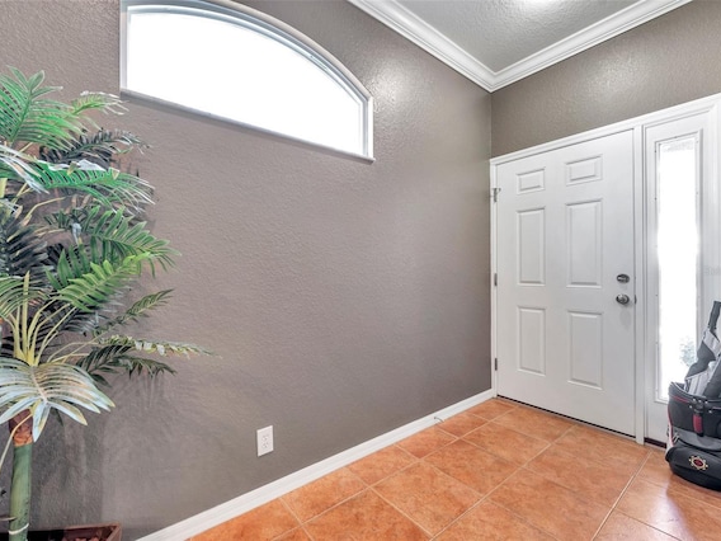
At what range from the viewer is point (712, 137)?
196 cm

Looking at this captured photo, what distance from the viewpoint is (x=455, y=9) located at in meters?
2.13

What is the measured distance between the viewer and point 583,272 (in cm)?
245

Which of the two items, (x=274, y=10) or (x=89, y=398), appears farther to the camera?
(x=274, y=10)

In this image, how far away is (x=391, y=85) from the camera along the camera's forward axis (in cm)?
218

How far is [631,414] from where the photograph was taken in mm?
2239

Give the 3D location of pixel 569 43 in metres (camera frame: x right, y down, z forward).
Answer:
(1.50, -1.64, 2.45)

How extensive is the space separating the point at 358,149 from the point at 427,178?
61 cm

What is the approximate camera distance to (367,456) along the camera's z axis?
6.52 ft

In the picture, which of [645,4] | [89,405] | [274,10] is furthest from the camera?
[645,4]

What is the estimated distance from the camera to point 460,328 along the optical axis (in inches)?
104

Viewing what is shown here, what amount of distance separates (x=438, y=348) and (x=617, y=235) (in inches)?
56.1

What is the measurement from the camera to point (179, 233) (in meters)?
1.35

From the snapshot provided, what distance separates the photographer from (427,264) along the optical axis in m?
2.40

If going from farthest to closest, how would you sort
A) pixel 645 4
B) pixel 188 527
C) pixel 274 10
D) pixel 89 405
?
pixel 645 4
pixel 274 10
pixel 188 527
pixel 89 405

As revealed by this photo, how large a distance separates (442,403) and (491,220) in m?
1.60

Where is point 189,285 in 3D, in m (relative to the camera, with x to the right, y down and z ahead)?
(-0.75, 0.06, 1.37)

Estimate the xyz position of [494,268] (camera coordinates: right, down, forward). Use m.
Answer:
(1.16, -0.02, 2.92)

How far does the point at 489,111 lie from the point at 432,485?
2911 mm

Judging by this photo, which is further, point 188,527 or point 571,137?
point 571,137

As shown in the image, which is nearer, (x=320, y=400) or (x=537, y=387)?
(x=320, y=400)

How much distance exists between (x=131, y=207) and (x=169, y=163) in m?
0.25

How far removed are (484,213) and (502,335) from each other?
1.07 metres
